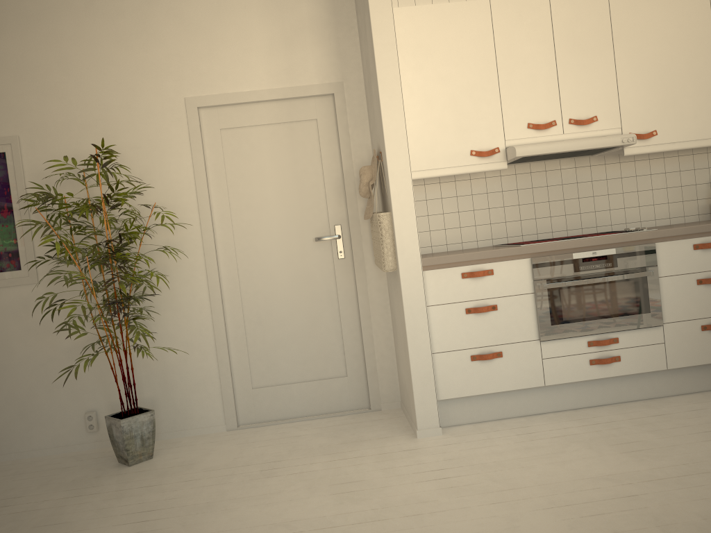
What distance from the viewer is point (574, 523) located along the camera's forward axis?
2.14 metres

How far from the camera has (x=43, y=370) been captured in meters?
3.68

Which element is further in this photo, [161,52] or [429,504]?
[161,52]

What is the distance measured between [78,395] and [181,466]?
3.05 feet

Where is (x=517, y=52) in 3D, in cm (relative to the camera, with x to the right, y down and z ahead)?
(92, -118, 348)

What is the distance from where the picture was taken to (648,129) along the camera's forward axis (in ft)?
11.6

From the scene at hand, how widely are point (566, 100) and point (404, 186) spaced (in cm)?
113

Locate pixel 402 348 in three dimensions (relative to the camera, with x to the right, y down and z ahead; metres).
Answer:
(0.26, 0.48, 3.44)

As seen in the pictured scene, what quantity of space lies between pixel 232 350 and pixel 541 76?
95.7 inches

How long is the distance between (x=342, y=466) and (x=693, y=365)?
200 cm

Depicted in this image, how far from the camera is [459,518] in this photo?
2272 mm

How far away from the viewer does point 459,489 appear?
253 centimetres

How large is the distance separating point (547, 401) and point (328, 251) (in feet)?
5.04

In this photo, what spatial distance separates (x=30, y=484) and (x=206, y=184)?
1.88 m

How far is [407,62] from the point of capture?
3437 mm

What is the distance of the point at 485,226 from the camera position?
3.83 meters

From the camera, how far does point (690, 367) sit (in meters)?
3.42

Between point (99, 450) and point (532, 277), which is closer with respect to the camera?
point (532, 277)

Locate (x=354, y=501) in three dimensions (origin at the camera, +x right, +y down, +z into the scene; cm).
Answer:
(0, 99, 253)

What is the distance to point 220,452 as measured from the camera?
11.0 ft

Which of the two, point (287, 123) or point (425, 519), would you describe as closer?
point (425, 519)

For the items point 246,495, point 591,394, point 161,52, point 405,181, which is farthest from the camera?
point 161,52

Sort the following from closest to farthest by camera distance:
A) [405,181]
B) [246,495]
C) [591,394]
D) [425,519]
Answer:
1. [425,519]
2. [246,495]
3. [405,181]
4. [591,394]
